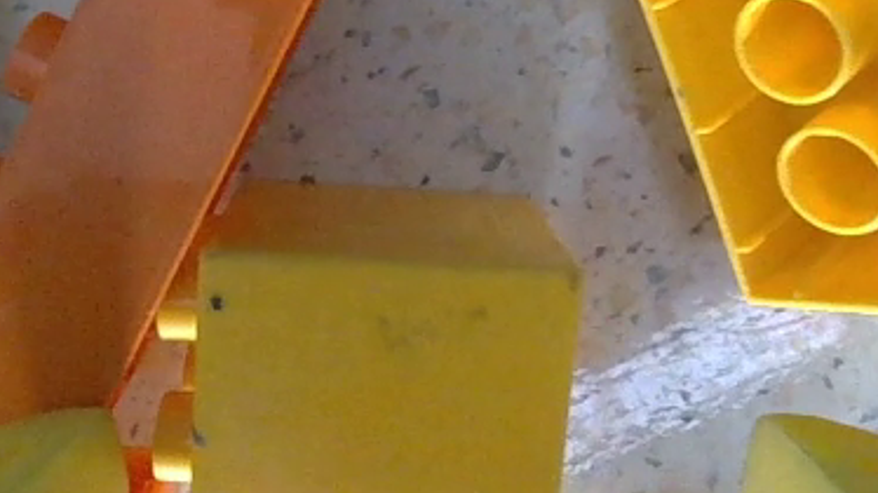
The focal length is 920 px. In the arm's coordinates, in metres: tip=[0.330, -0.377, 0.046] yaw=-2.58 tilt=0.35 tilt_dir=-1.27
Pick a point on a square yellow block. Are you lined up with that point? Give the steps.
Square yellow block: pixel (388, 334)
Going straight down, the gripper lands at: (429, 458)
Gap right in the picture ≈ -0.005 m
Gap up in the picture ≈ 0.013 m
Picture right, in the arm's axes = (cos(yaw), sin(yaw)) = (cos(-2.58), sin(-2.58)) = (-0.846, -0.533)
Picture up, in the arm's axes = (-sin(yaw), cos(yaw)) = (0.533, -0.846)
Move = gap right · picture right + gap up · picture up = -0.005 · (-0.846, -0.533) + 0.013 · (0.533, -0.846) = (0.011, -0.008) m
Target = tip + move = (0.330, -0.377) + (0.011, -0.008) = (0.341, -0.385) m
Distance to move = √(0.011² + (-0.008)²) = 0.014 m
Lined up (within 0.02 m)? 0.014 < 0.02, so yes
